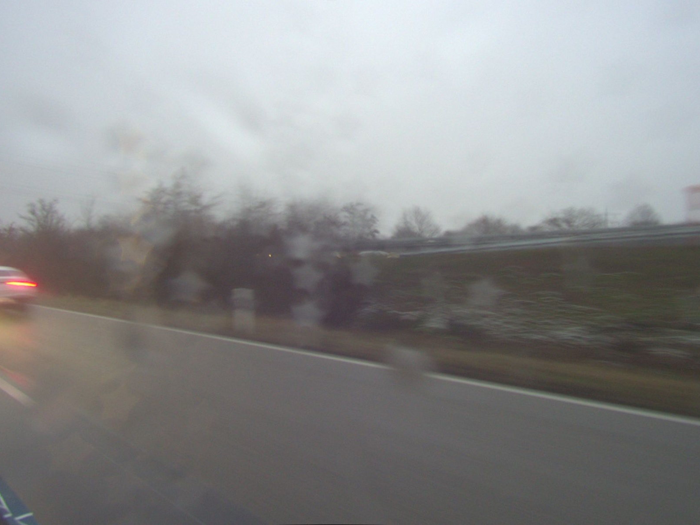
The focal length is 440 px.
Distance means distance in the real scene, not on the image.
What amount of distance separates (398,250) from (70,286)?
21.5 m

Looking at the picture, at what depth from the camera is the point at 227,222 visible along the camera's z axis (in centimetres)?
1893

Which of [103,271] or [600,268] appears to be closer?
[600,268]

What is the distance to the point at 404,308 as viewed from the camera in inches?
707

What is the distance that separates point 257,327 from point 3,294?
6.80m

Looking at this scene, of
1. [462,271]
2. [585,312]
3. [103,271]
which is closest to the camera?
[585,312]

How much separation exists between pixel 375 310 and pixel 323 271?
10.9 feet

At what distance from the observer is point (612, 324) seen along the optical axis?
13.0m

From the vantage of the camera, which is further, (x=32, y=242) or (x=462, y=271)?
(x=32, y=242)

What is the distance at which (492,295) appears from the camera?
16460mm

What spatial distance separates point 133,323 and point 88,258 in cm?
1807

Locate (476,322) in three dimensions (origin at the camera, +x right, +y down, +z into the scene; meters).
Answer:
(4.42, 2.03, 15.48)

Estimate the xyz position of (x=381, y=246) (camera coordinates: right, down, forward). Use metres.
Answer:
(1.82, -0.90, 25.30)

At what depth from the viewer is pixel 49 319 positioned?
11627 millimetres

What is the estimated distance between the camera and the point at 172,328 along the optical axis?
10.9 meters

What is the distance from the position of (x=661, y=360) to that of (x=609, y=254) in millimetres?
6355

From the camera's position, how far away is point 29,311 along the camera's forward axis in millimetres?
11385

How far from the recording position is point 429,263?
66.0 feet

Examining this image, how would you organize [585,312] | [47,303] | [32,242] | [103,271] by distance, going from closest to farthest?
[47,303]
[585,312]
[103,271]
[32,242]

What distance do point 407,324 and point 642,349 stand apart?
301 inches

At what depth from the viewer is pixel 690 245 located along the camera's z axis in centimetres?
1432

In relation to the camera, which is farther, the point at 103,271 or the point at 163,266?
the point at 103,271

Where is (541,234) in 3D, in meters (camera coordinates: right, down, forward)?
(8.37, -1.21, 19.42)
